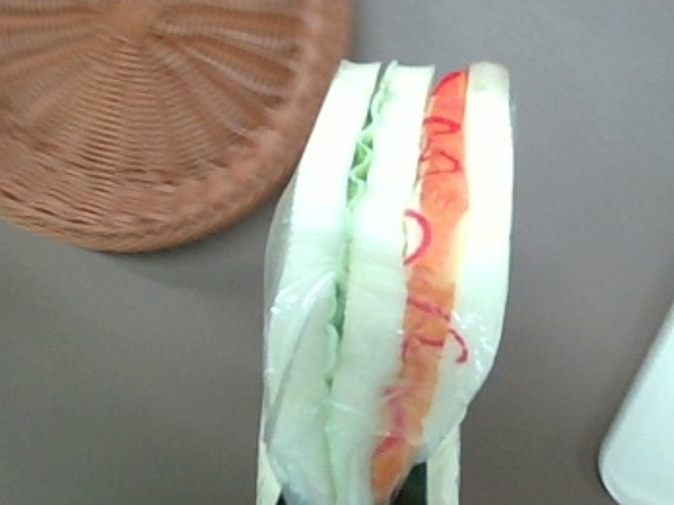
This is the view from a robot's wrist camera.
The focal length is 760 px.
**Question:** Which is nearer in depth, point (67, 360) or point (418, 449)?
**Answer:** Point (418, 449).

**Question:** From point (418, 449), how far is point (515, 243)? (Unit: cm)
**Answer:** About 38.0 centimeters.

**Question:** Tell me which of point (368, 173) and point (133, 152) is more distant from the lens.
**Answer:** Point (133, 152).

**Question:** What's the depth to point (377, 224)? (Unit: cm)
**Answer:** About 16.1 centimeters.

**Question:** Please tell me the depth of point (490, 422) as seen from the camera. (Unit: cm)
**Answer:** About 51.9 centimeters.

